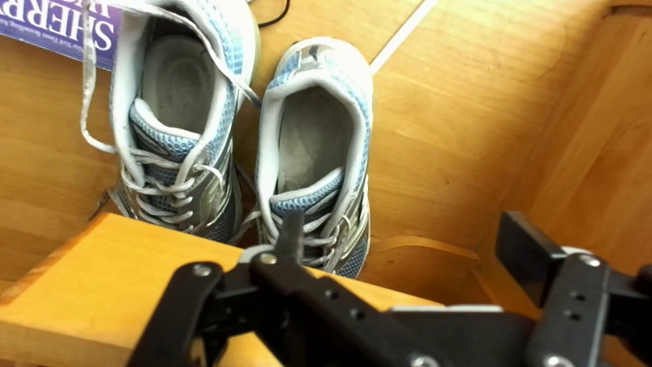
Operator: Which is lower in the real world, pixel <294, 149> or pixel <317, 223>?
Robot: The one that's lower is pixel <294, 149>.
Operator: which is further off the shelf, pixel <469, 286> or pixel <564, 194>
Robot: Of pixel <469, 286> and pixel <564, 194>, pixel <564, 194> is higher.
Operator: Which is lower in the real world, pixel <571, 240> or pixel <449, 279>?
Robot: Of pixel <571, 240> and pixel <449, 279>, pixel <449, 279> is lower.
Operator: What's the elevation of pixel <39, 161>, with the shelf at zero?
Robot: Pixel <39, 161> is 0.0 cm above the shelf.
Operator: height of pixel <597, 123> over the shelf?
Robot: Relative to the shelf, the height of pixel <597, 123> is 5.5 cm.
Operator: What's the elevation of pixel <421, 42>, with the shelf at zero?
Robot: Pixel <421, 42> is 0.0 cm above the shelf.
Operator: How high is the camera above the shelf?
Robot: The camera is 33.4 cm above the shelf.
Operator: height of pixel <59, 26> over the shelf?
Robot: Pixel <59, 26> is 3.5 cm above the shelf.
